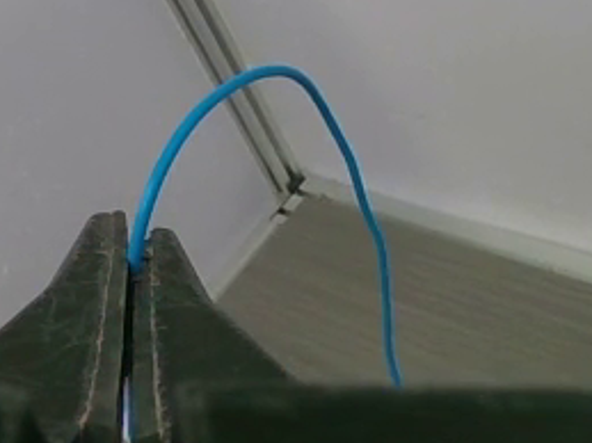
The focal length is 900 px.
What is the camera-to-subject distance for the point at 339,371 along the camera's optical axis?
0.793 m

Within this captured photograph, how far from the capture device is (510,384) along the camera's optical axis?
2.395ft

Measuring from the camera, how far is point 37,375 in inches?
3.27

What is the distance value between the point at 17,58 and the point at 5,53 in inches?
0.46

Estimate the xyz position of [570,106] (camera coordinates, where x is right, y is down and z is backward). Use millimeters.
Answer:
(196, -85, -682)

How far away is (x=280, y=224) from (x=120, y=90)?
237 mm

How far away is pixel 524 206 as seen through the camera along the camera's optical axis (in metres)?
0.811

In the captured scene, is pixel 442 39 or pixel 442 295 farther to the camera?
pixel 442 295

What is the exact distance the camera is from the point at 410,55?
745mm

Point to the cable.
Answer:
(270, 69)

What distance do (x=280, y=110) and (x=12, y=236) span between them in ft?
1.023

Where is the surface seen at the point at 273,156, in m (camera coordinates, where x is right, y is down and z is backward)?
(-0.027, -0.072, -0.990)

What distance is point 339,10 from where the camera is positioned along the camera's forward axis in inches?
29.70

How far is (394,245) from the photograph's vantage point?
2.852 feet

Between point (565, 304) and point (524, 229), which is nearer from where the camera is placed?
point (565, 304)

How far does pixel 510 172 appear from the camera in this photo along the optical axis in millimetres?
785

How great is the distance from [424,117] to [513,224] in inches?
5.02

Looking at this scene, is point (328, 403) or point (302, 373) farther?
point (302, 373)
